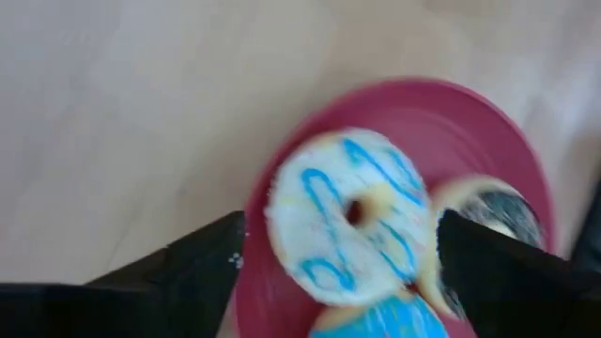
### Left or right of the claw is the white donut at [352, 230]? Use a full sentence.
Measured against the claw, the white donut at [352, 230] lies right.

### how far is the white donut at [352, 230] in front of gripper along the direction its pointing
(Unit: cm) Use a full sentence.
Along the tool axis, the white donut at [352, 230] sits beyond the tool tip by 2.2 cm.

